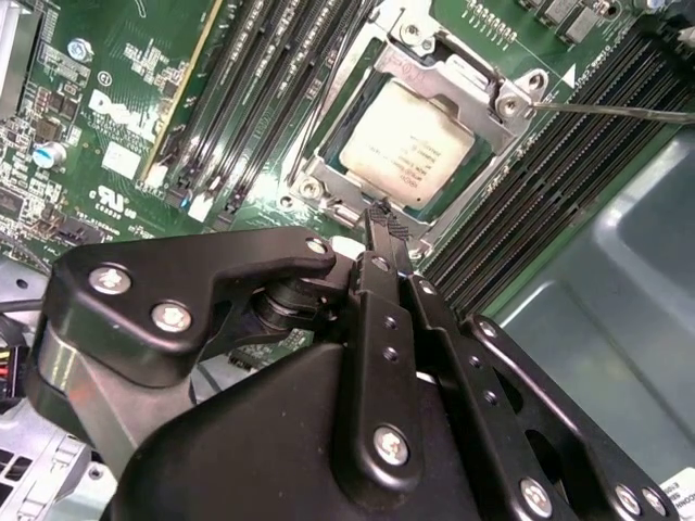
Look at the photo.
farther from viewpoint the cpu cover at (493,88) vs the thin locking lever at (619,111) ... cpu cover
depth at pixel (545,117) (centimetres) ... 17.0
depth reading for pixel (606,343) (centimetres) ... 15.9
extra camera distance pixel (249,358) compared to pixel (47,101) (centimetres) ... 6.5
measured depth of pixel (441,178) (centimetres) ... 17.3
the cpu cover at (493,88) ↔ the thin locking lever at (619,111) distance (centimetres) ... 4.8
